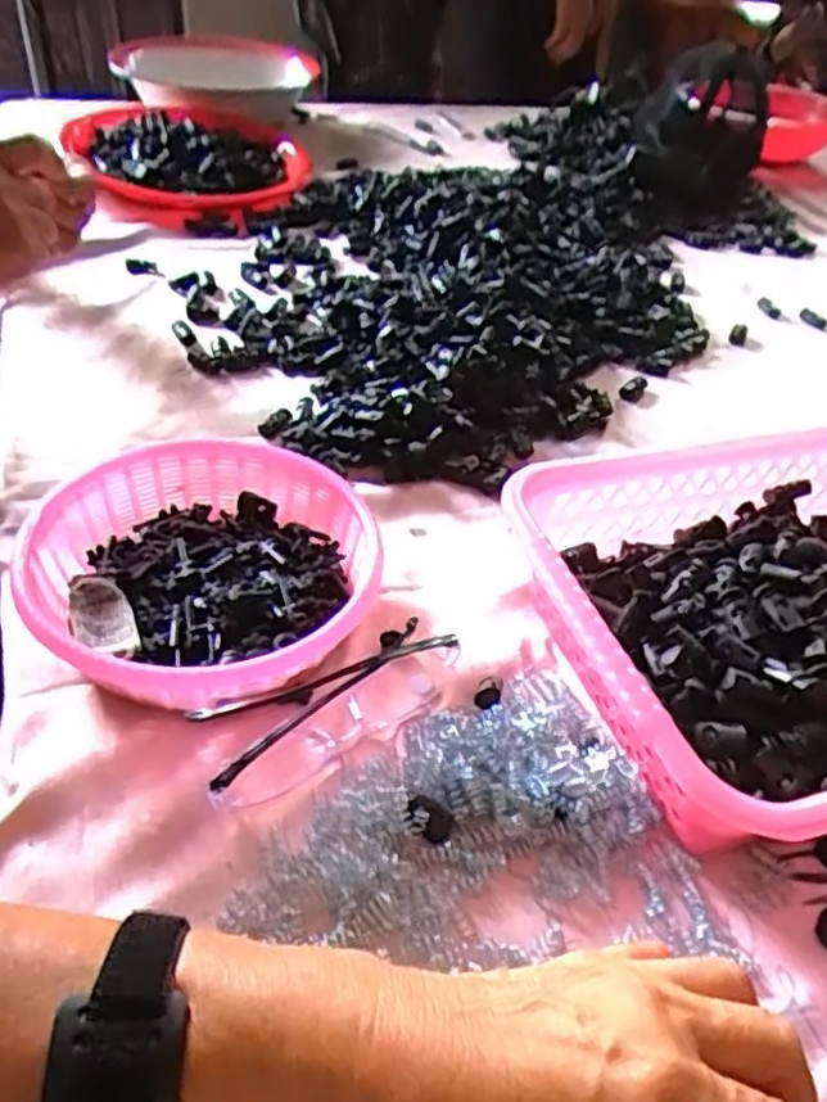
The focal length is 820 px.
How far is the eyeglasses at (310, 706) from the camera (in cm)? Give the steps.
Edges: (209, 785), (455, 634)
Real size ≈ 13.2 cm
Apparent size = √((455 - 209)² + (785 - 634)²) = 289 px
Distance = focal length × real size / apparent size = 820 × 13.2 / 289 = 37.5 cm
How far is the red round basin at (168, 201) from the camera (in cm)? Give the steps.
Edges: (64, 153), (312, 170)
Real size ≈ 25.8 cm
Apparent size = √((312 - 64)² + (170 - 153)²) = 249 px
Distance = focal length × real size / apparent size = 820 × 25.8 / 249 = 85.0 cm
